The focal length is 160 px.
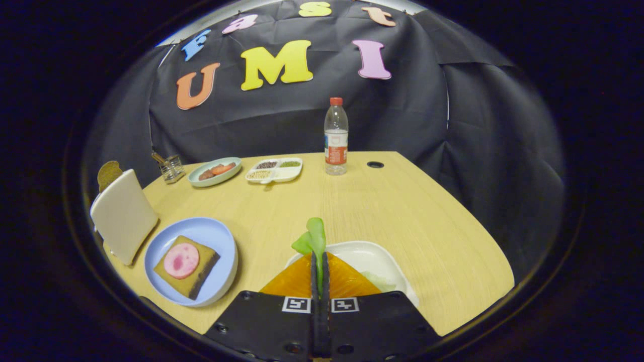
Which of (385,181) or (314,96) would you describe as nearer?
(385,181)

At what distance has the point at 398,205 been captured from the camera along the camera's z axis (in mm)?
321

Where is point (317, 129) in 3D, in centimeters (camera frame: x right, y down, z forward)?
(-4.1, -29.4, 71.5)

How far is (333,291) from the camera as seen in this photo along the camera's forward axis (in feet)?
0.26

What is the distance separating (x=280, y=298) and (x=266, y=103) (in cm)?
80.0

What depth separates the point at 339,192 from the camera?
0.38 m

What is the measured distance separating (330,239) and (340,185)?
0.20 meters

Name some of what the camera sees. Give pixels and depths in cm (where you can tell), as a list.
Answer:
- wrap-around label [335,147]: 42.1 cm
- leafy greens [313,241]

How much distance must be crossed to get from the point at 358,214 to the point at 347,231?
0.05 metres

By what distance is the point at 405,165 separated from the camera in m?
0.51

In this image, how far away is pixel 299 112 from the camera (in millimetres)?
666

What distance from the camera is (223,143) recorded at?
69.3cm

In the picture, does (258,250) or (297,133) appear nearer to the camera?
(258,250)

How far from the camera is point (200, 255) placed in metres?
0.16

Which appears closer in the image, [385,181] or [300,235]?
[300,235]

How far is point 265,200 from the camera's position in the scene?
350mm

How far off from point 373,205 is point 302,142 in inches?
21.32

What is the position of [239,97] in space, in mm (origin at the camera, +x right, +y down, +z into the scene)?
(-424, -486, 592)
